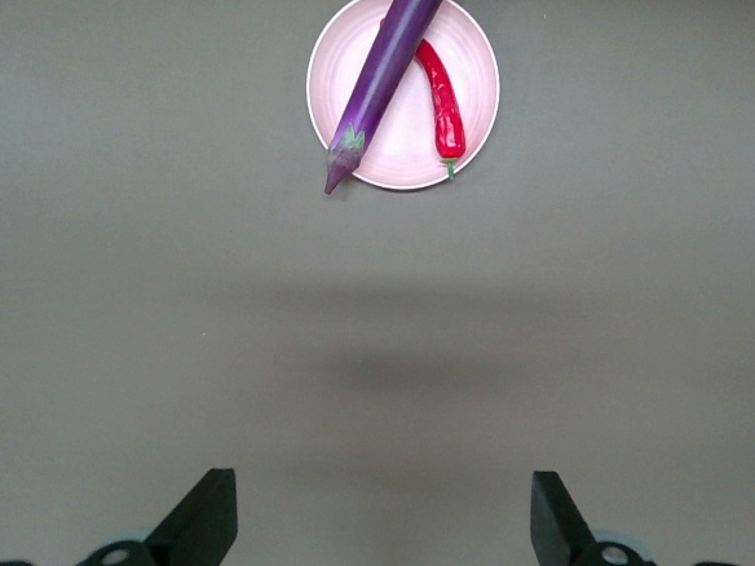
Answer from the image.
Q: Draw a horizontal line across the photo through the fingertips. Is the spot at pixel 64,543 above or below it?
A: below
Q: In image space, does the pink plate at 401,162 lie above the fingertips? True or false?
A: true
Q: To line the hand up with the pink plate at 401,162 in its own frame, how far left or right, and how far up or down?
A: left: 0.008 m / up: 0.168 m
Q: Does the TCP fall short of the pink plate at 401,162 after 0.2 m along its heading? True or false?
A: true
